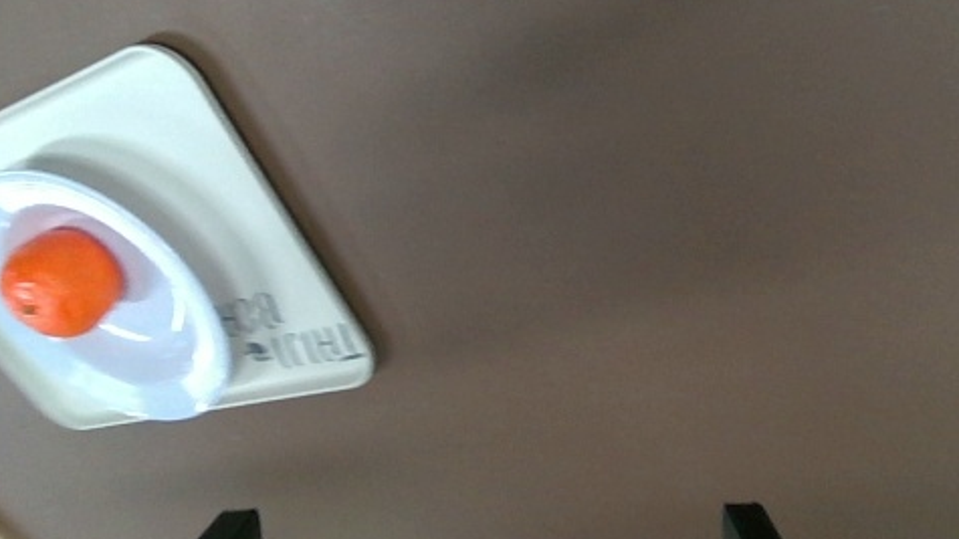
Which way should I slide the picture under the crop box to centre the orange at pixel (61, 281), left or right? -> Right.
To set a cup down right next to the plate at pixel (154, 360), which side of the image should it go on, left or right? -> Left.
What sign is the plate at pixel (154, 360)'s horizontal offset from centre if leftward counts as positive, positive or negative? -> Positive.
